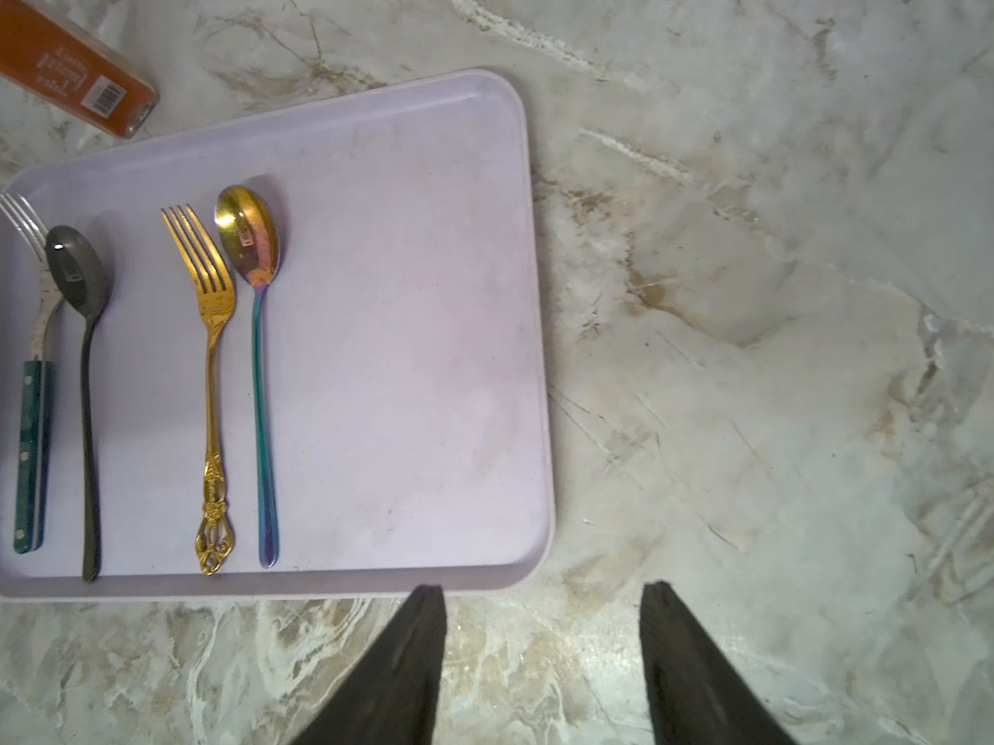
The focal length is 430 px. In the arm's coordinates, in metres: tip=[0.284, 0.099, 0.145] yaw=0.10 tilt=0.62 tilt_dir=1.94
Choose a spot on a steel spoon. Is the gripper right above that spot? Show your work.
Steel spoon: pixel (75, 264)
Going straight down, the gripper lands at: (594, 502)
Offset right in the image ≈ -0.324 m
Offset up in the image ≈ 0.130 m
Image right, in the arm's axes = (cos(yaw), sin(yaw)) = (cos(0.10), sin(0.10)) = (0.995, 0.100)
Image up, in the arm's axes = (-sin(yaw), cos(yaw)) = (-0.100, 0.995)
Move = offset right × image right + offset up × image up = -0.324 × (0.995, 0.100) + 0.130 × (-0.100, 0.995) = (-0.335, 0.097) m
Target = tip + move = (0.284, 0.099) + (-0.335, 0.097) = (-0.051, 0.196) m
Length of the move = √((-0.335)² + 0.097²) = 0.349 m
Lined up (within 0.02 m)? 0.349 ≥ 0.02, so no
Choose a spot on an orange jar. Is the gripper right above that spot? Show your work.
Orange jar: pixel (83, 70)
Going straight down, the gripper lands at: (594, 502)
Offset right in the image ≈ -0.304 m
Offset up in the image ≈ 0.237 m
Image right, in the arm's axes = (cos(yaw), sin(yaw)) = (cos(0.10), sin(0.10)) = (0.995, 0.100)
Image up, in the arm's axes = (-sin(yaw), cos(yaw)) = (-0.100, 0.995)
Move = offset right × image right + offset up × image up = -0.304 × (0.995, 0.100) + 0.237 × (-0.100, 0.995) = (-0.326, 0.205) m
Target = tip + move = (0.284, 0.099) + (-0.326, 0.205) = (-0.042, 0.304) m
Length of the move = √((-0.326)² + 0.205²) = 0.385 m
Lined up (within 0.02 m)? 0.385 ≥ 0.02, so no
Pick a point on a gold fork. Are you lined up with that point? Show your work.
Gold fork: pixel (201, 257)
Going straight down, the gripper lands at: (594, 502)
Offset right in the image ≈ -0.243 m
Offset up in the image ≈ 0.134 m
Image right, in the arm's axes = (cos(yaw), sin(yaw)) = (cos(0.10), sin(0.10)) = (0.995, 0.100)
Image up, in the arm's axes = (-sin(yaw), cos(yaw)) = (-0.100, 0.995)
Move = offset right × image right + offset up × image up = -0.243 × (0.995, 0.100) + 0.134 × (-0.100, 0.995) = (-0.255, 0.109) m
Target = tip + move = (0.284, 0.099) + (-0.255, 0.109) = (0.029, 0.208) m
Length of the move = √((-0.255)² + 0.109²) = 0.277 m
Lined up (within 0.02 m)? 0.277 ≥ 0.02, so no
